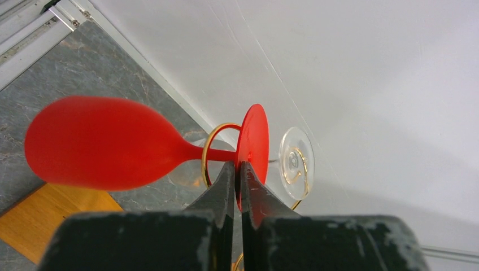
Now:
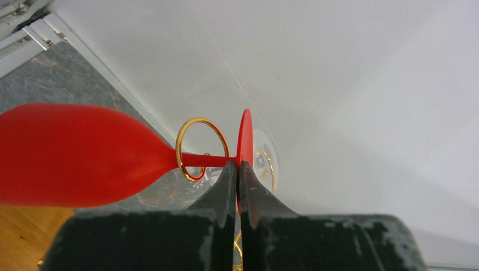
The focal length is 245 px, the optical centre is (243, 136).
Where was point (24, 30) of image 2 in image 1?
[51, 10]
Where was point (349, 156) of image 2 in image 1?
[390, 142]
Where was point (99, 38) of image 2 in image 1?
[124, 15]
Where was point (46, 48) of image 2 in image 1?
[73, 29]
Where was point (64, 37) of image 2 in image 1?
[89, 16]
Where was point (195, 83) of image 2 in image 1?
[224, 62]
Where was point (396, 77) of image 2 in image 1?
[462, 56]
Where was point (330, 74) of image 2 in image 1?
[376, 53]
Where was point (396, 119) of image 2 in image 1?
[453, 105]
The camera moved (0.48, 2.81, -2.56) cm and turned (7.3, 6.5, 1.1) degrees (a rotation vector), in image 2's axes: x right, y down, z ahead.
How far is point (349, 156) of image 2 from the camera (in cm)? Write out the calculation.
In image 1: (390, 142)
Lens distortion: small
Without the rotation = (390, 142) rotated by (-7.3, -6.5, -1.1) degrees = (356, 170)
Parallax in y = 170 - 156 = 14 px
Pixels from centre = 170 - 136 = 34 px
Depth = (focal length · move down - pixels from centre · move ahead) / parallax = (245 · 2.81 - 34 · (-2.56)) / 14 = (688.45 - (-87.04)) / 14 = 775.49 / 14 = 55.4 cm
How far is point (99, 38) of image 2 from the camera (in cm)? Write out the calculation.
In image 1: (124, 15)
Lens distortion: small
Without the rotation = (124, 15) rotated by (-7.3, -6.5, -1.1) degrees = (93, 48)
Parallax in y = 48 - 38 = 10 px
Pixels from centre = 48 - 136 = -88 px
Depth = (focal length · move down - pixels from centre · move ahead) / parallax = (245 · 2.81 - (-88) · (-2.56)) / 10 = (688.45 - 225.28) / 10 = 463.17 / 10 = 46.3 cm
